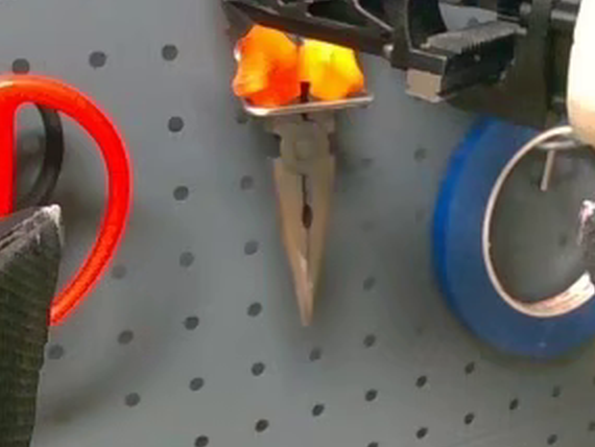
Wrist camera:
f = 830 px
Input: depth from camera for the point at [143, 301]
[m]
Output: 0.305 m
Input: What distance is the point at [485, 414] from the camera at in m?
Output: 0.403 m
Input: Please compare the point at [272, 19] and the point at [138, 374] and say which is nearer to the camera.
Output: The point at [272, 19]
